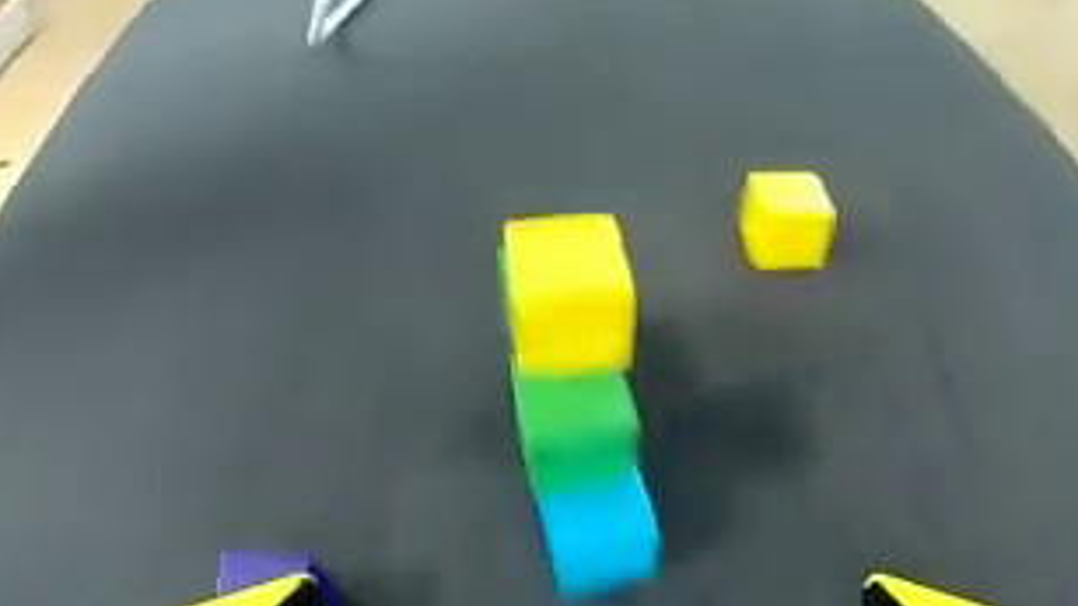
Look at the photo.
Ignore everything else; how wide is the yellow cube at (568, 274)? -> About 31 millimetres.
Can I get the width of the blue cube at (600, 527)? -> About 31 millimetres.
